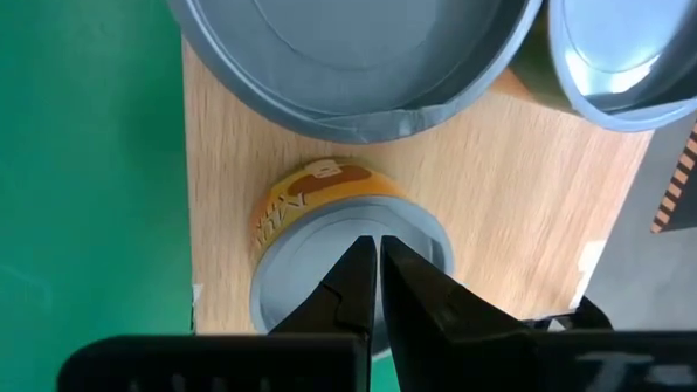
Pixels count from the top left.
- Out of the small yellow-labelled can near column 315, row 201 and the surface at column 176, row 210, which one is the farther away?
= surface at column 176, row 210
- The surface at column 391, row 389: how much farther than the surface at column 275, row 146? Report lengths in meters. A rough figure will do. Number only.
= 0.13
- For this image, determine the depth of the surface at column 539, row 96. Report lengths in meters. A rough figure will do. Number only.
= 0.09
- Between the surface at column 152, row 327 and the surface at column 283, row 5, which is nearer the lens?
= surface at column 283, row 5
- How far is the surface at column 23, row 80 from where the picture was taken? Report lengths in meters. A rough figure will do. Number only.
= 0.14
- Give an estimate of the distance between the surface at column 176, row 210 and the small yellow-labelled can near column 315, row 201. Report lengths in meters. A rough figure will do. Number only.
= 0.09
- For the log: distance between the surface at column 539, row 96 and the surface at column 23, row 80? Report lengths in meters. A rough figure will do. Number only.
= 0.17
